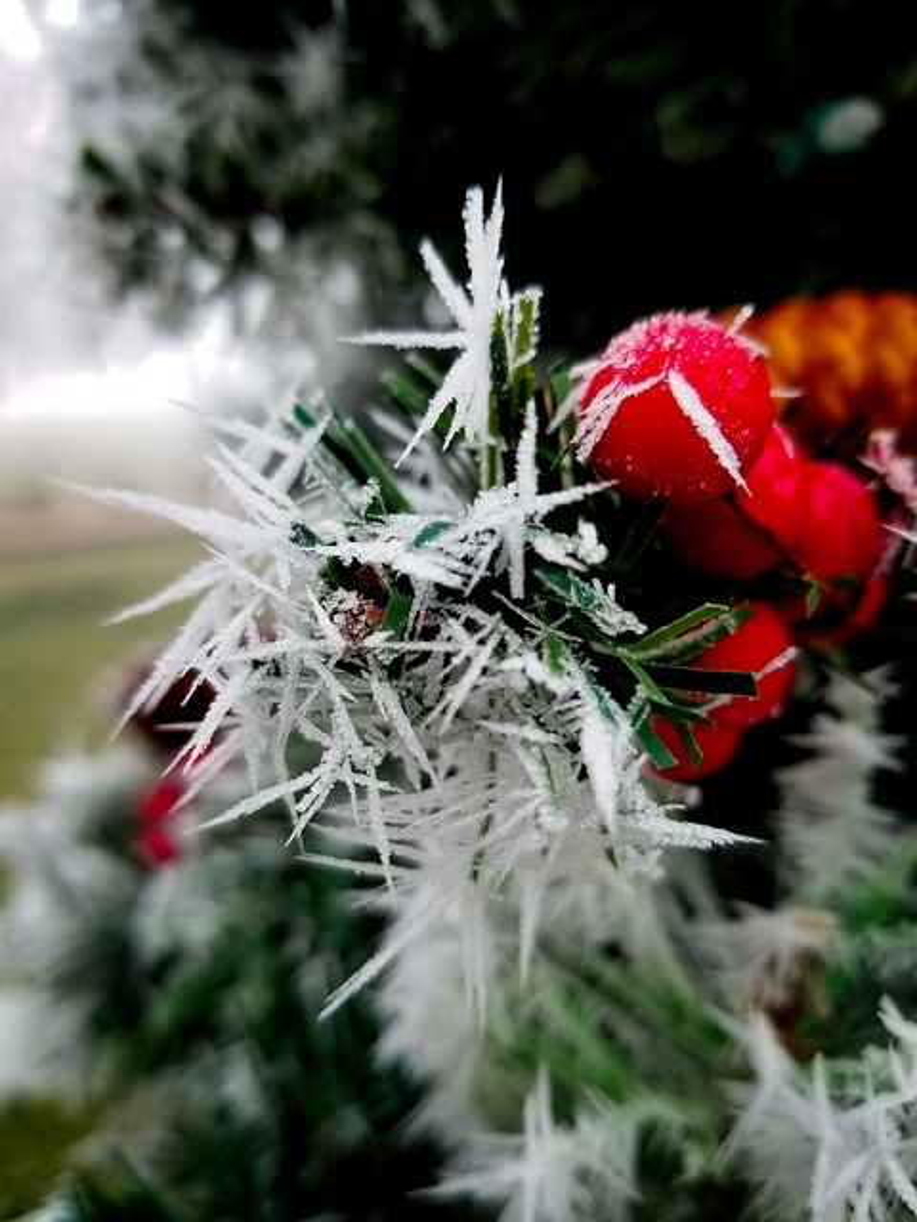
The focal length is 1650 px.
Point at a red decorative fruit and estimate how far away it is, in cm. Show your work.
Position in the image: (677, 409)
Opposite edges: (598, 474), (751, 346)
Size in the image = √((751 - 598)² + (474 - 346)²) = 199 px
Physical size ≈ 1.7 cm
Depth = focal length · physical size / size in the image = 1650 · 1.7 / 199 = 14.1 cm
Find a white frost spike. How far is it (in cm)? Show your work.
Position in the image: (705, 424)
Opposite edges: (671, 371), (747, 489)
Size in the image = √((747 - 671)² + (489 - 371)²) = 140 px
Physical size ≈ 1.1 cm
Depth = focal length · physical size / size in the image = 1650 · 1.1 / 140 = 13.0 cm
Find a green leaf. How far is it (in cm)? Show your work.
Position in the image: (703, 678)
Opposite edges: (621, 655), (757, 686)
Size in the image = √((757 - 621)² + (686 - 655)²) = 139 px
Physical size ≈ 1.2 cm
Depth = focal length · physical size / size in the image = 1650 · 1.2 / 139 = 14.2 cm
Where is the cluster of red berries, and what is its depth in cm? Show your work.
Position in the image: (732, 505)
Opposite edges: (660, 314), (786, 699)
Size in the image = √((786 - 660)² + (699 - 314)²) = 405 px
Physical size ≈ 3.7 cm
Depth = focal length · physical size / size in the image = 1650 · 3.7 / 405 = 15.1 cm
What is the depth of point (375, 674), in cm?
13.3
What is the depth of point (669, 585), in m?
0.154
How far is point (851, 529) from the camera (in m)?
0.160
